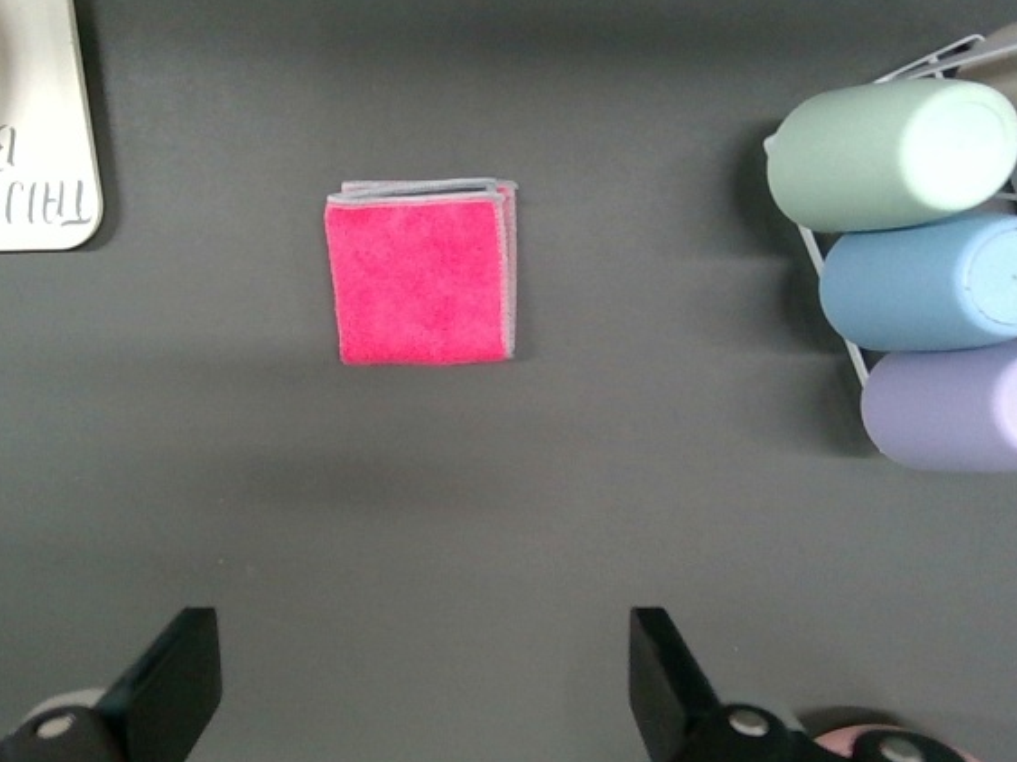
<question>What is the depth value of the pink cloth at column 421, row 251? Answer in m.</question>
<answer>About 0.468m</answer>
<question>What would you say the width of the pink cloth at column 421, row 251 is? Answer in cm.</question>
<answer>About 12.2cm</answer>
